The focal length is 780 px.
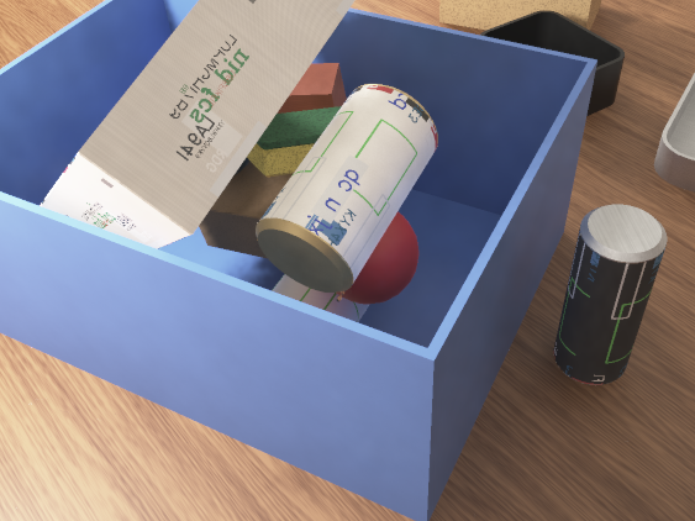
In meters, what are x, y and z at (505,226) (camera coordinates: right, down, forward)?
(0.089, -0.019, 0.438)

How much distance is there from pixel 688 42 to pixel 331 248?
2.159 feet

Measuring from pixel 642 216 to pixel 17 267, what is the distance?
413 millimetres

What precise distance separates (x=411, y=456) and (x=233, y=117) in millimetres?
213

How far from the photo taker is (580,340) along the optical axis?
532 millimetres

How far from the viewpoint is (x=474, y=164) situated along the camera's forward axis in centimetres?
66.8

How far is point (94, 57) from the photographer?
25.98 inches

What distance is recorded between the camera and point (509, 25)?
83.0 centimetres

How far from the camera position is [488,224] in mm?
684

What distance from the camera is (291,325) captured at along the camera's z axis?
414 mm

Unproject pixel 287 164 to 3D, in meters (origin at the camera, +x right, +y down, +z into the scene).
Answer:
(-0.041, -0.064, 0.522)

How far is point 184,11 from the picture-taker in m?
0.712

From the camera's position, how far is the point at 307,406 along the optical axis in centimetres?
46.5

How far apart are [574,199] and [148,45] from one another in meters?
0.415

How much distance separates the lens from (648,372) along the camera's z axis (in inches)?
22.37

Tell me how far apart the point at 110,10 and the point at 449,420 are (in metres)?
0.449

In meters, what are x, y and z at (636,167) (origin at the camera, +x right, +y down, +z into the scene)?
(0.275, -0.089, 0.734)
